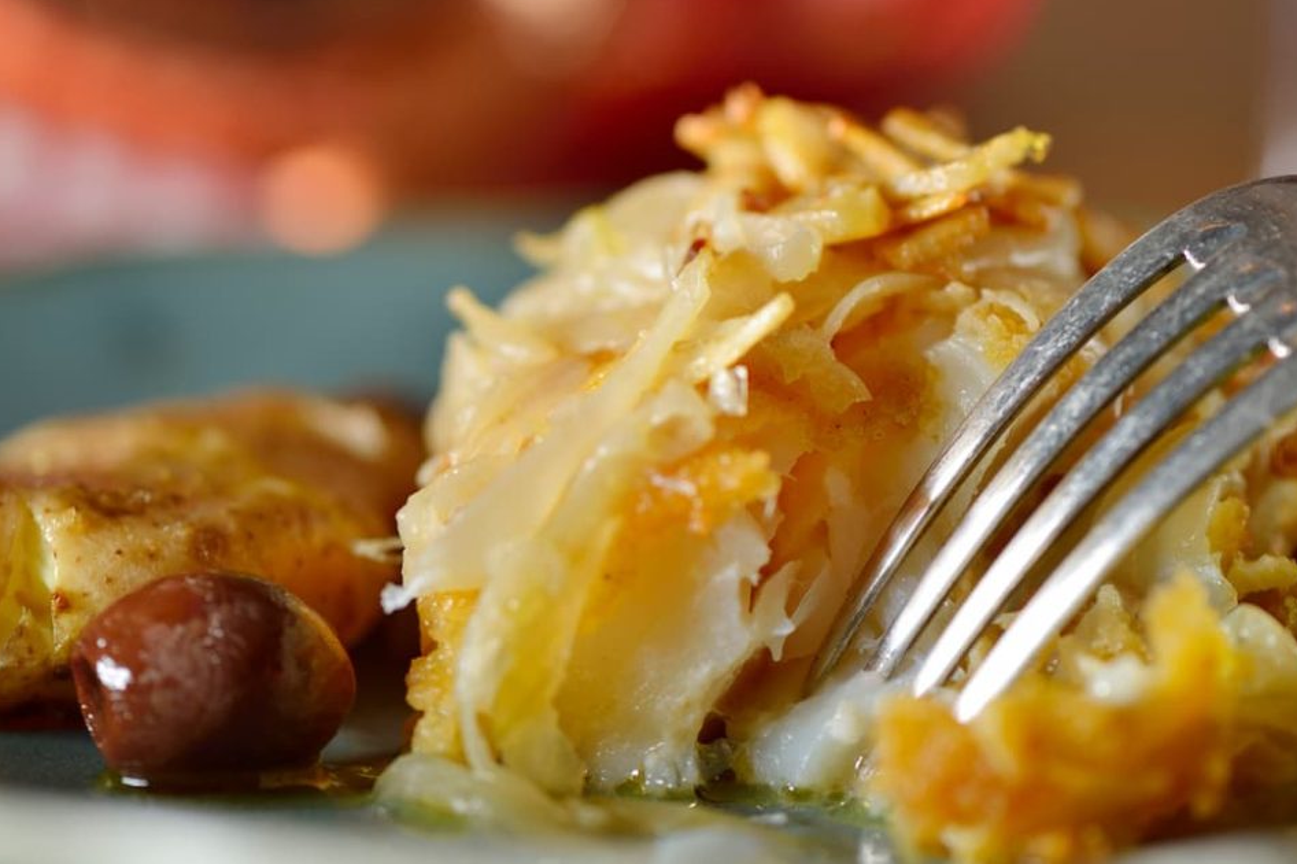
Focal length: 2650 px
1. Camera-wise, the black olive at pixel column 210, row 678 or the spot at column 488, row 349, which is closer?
The nearer one is the black olive at pixel column 210, row 678.
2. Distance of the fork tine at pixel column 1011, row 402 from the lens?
It's roughly 19.7 cm from the lens.
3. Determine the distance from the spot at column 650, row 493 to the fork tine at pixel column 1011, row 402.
Straight line: 2.8 cm.
